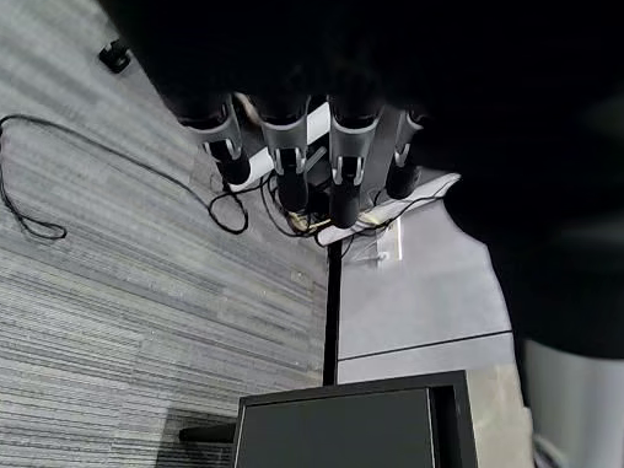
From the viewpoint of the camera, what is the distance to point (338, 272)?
1233 mm

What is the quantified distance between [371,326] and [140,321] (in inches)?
22.90

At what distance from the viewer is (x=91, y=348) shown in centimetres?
70.1

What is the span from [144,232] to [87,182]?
13.8 cm

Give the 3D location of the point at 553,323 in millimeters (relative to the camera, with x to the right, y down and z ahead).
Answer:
(54, 20, 82)

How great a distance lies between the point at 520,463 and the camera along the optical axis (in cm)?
32.9

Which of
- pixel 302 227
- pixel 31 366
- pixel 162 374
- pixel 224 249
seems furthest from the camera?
pixel 302 227

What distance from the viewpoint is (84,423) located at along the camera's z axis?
0.651 m

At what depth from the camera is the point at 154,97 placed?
0.979 m

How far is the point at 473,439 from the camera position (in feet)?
1.195

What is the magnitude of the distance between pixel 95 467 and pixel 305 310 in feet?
2.048

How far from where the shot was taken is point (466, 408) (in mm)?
383

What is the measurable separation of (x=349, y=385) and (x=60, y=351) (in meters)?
0.504

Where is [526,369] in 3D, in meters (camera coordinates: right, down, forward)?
(0.057, 0.036, 0.097)

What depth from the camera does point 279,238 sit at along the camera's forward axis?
1149 millimetres

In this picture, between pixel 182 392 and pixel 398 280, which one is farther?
pixel 398 280

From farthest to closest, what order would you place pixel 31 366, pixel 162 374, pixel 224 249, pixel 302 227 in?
pixel 302 227, pixel 224 249, pixel 162 374, pixel 31 366

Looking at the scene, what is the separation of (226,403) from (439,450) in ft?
1.960

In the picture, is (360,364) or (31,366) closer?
(31,366)

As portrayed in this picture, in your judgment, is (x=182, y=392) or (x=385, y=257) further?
(x=385, y=257)

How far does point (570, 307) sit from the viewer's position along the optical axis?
0.253 feet

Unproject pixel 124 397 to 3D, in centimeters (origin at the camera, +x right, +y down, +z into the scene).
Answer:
(-34.5, 30.3, 71.2)

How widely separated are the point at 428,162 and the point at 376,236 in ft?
3.664
